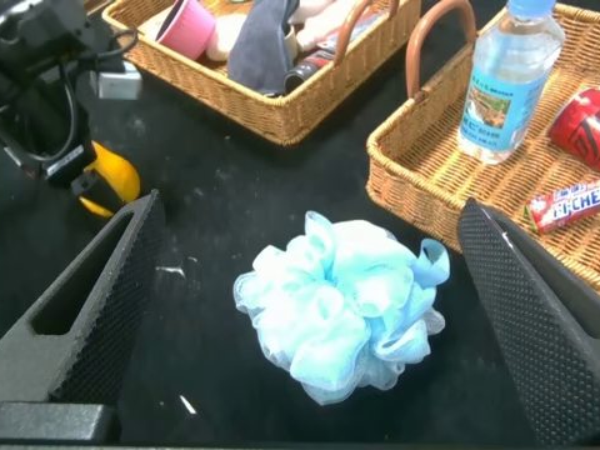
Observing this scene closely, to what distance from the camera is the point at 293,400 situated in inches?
13.12

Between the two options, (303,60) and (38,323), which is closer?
(38,323)

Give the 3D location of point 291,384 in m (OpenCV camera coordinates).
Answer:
(-0.007, 0.134, 0.341)

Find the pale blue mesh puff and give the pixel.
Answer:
[340,306]

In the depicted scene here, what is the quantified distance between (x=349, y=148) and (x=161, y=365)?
0.310 m

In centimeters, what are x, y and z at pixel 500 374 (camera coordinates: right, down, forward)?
(15.8, 11.8, 32.5)

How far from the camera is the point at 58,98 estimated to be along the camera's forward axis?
36.3 cm

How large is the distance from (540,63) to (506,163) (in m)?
0.122

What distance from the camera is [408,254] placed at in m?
0.307

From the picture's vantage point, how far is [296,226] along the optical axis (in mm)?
430

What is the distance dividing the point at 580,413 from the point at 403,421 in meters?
0.268

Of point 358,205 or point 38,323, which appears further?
point 358,205

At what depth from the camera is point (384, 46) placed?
1.771ft

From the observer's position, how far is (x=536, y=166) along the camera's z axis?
1.408 ft

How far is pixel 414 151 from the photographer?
1.507 ft

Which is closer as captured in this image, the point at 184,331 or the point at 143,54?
the point at 184,331

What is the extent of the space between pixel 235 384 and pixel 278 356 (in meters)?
0.084

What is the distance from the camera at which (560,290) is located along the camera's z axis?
0.093m
